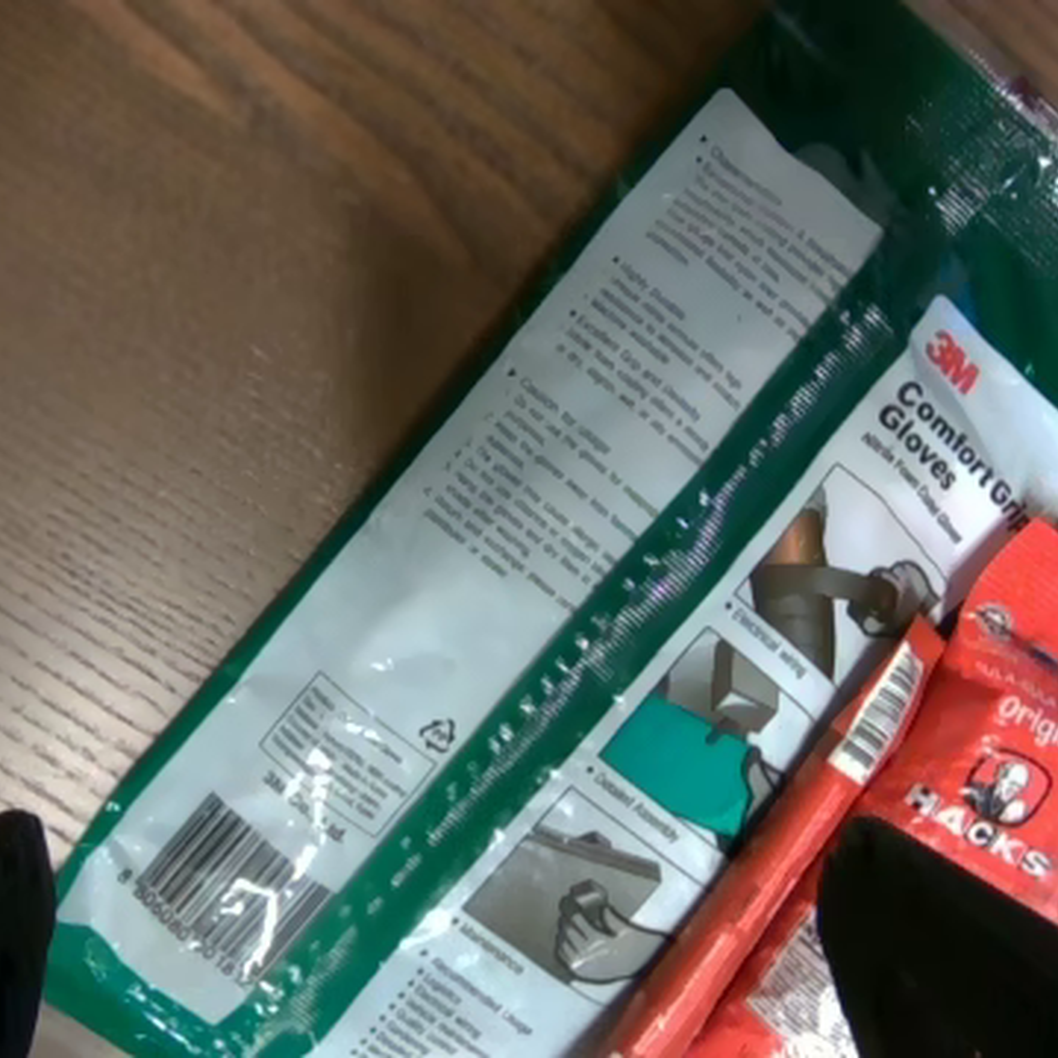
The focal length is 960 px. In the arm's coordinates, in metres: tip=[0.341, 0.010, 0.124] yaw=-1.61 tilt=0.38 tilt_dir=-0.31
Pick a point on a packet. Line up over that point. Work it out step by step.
Packet: pixel (877, 327)
Spot straight below the gripper: (370, 636)
Error right in the image: about 0.114 m
Error up in the image: about 0.070 m
Image right, in the arm's axes = (cos(yaw), sin(yaw)) = (cos(-1.61), sin(-1.61)) = (-0.039, -0.999)
Image up, in the arm's axes = (-sin(yaw), cos(yaw)) = (0.999, -0.039)
Move = error right * image right + error up * image up = 0.114 * (-0.039, -0.999) + 0.070 * (0.999, -0.039) = (0.065, -0.117) m
Target = tip + move = (0.341, 0.010) + (0.065, -0.117) = (0.406, -0.107) m
Length of the move = sqrt(0.065^2 + (-0.117)^2) = 0.134 m
Already lined up (within 0.02 m)? 0.134 >= 0.02, so no
